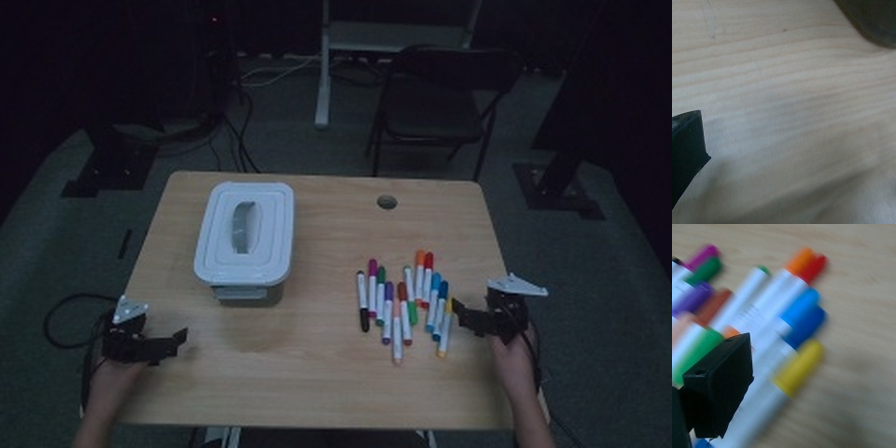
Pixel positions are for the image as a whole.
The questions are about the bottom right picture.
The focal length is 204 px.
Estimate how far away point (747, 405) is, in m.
0.136
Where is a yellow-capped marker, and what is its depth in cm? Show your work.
Location: (800, 366)
Opposite edges: (762, 390), (781, 407)
Size in the image = √((781 - 762)² + (407 - 390)²) = 25 px
Real size ≈ 1.8 cm
Depth = focal length × real size / size in the image = 204 × 1.8 / 25 = 14.7 cm
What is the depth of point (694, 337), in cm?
16.4
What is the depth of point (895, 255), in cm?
23.8
